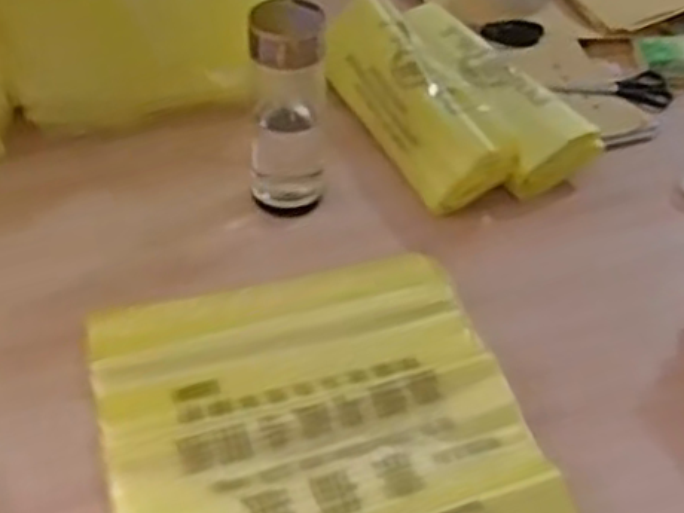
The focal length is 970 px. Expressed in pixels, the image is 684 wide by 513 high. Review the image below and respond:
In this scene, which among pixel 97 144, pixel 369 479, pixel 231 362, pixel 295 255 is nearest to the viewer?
pixel 369 479

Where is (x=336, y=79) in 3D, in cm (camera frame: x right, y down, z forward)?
(-0.5, -18.6, 101.6)

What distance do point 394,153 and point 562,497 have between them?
15.08 inches

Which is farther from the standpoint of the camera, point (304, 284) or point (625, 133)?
point (625, 133)

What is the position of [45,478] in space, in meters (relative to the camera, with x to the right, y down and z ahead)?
(-0.205, 0.153, 0.676)

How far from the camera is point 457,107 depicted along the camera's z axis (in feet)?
2.986

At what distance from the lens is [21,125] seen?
92.6 centimetres

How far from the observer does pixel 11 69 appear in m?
0.894

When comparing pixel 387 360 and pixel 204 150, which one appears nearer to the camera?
pixel 387 360

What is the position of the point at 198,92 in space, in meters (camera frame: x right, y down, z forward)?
(-0.142, -0.162, 0.956)

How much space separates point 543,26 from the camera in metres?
1.101

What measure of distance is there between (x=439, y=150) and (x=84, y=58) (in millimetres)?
347

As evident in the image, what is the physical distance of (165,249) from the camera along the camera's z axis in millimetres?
883

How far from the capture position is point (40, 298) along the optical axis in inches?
33.54

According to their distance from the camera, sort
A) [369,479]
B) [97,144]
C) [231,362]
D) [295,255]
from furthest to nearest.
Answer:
[97,144] → [295,255] → [231,362] → [369,479]

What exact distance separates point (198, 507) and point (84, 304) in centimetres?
25.9

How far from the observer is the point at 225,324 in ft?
2.522

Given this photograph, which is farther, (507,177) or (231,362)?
(507,177)

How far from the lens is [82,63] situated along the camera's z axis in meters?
0.917

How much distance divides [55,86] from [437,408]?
19.02 inches

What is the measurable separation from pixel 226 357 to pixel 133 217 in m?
0.225

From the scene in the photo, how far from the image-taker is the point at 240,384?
2.405 feet

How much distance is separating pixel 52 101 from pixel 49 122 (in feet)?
0.071
